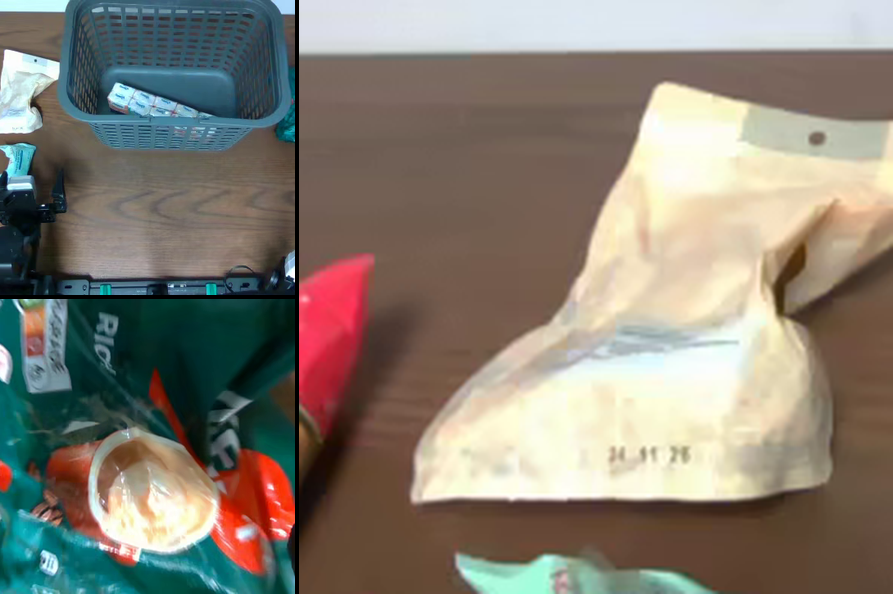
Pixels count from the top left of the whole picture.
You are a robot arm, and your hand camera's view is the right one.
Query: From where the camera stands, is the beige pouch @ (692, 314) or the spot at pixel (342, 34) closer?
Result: The beige pouch @ (692, 314).
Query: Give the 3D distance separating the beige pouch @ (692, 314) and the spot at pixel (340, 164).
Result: 0.299 m.
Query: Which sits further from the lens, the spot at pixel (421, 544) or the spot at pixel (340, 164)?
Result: The spot at pixel (340, 164).
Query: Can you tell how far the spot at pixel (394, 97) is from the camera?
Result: 0.640 m.
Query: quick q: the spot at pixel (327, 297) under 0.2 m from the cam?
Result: No.
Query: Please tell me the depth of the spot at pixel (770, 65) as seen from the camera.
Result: 0.593 m.
